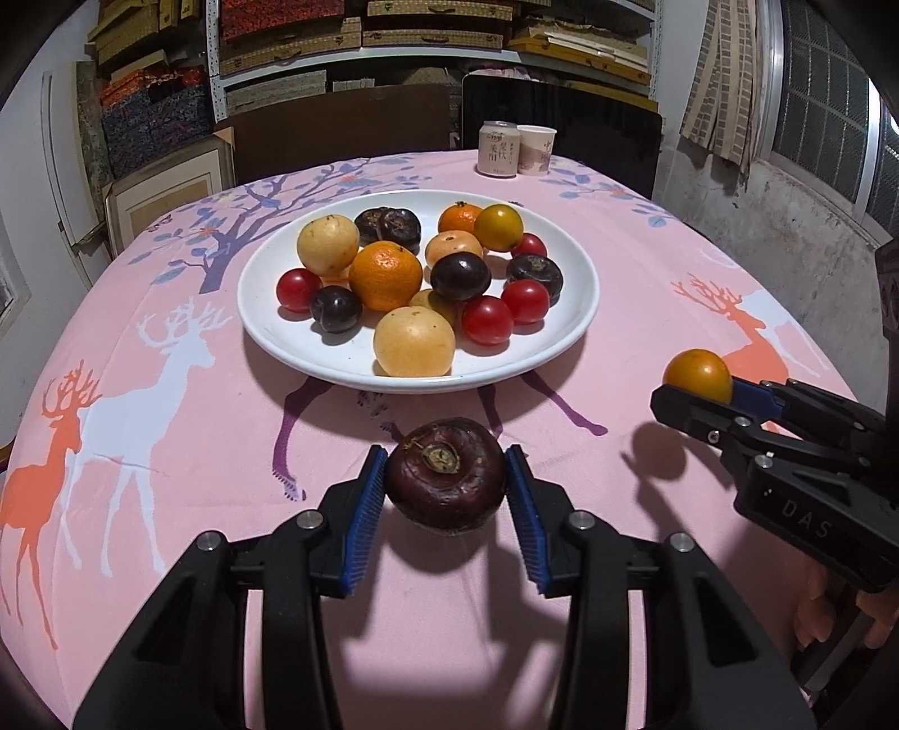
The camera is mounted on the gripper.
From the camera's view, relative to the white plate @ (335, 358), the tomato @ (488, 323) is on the right.
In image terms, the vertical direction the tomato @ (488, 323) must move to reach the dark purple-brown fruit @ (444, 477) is down.
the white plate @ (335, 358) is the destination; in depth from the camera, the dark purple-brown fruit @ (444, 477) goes farther
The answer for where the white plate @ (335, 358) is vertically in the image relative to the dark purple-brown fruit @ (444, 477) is up.
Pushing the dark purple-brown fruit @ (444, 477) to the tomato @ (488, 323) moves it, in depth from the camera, farther
